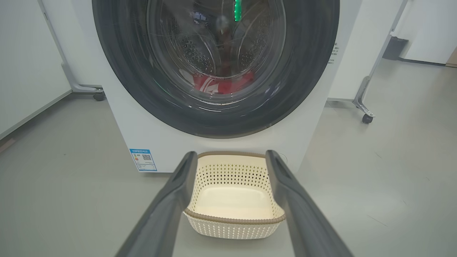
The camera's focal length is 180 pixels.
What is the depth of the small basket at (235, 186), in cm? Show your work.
Real span: about 21.7 cm
Edges: (233, 238), (237, 152)
Span in pixels = sqrt((237 - 233)^2 + (238 - 152)^2) = 86 px
Depth = focal length * real span / span in pixels = 180 * 21.7 / 86 = 45.4 cm
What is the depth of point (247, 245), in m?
0.429
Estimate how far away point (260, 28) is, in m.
0.363
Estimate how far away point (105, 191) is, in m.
0.529
